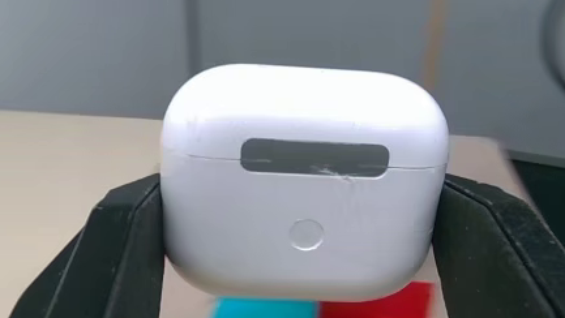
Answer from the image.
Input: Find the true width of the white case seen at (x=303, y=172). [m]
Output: 0.048 m
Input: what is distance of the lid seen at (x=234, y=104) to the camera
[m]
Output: 0.085 m
